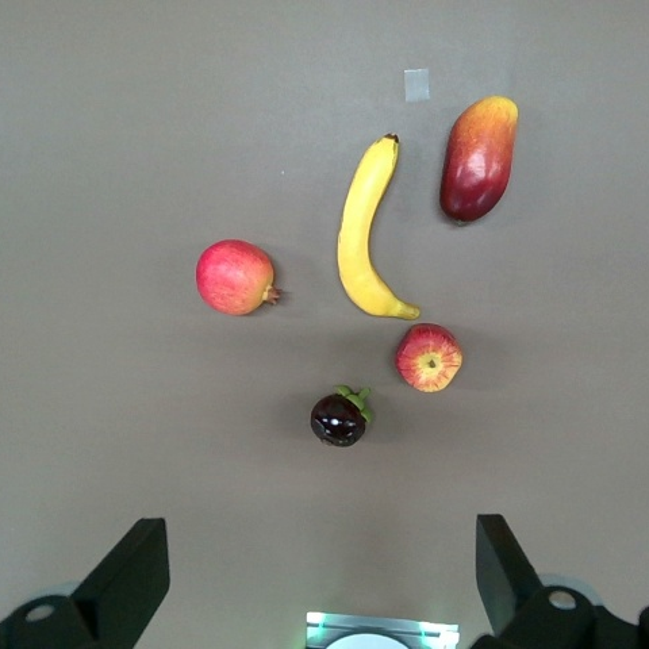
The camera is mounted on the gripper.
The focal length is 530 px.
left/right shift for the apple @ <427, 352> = right: 3.1 inches
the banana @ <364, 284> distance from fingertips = 15.5 inches
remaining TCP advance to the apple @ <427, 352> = 14.4 inches
